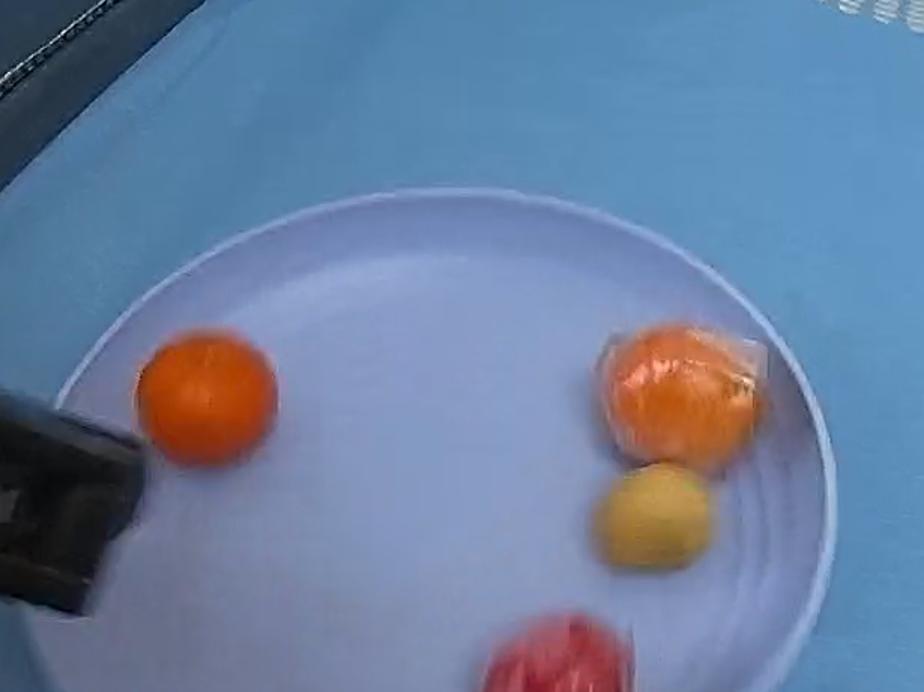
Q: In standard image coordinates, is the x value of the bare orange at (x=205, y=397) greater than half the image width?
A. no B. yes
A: A. no
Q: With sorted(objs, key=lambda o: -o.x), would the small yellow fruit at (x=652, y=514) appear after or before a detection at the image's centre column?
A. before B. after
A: A. before
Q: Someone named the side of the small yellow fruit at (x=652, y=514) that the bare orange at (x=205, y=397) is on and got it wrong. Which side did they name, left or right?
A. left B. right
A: B. right
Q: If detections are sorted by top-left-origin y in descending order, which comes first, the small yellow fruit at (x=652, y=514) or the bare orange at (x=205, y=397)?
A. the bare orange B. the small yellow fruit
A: B. the small yellow fruit
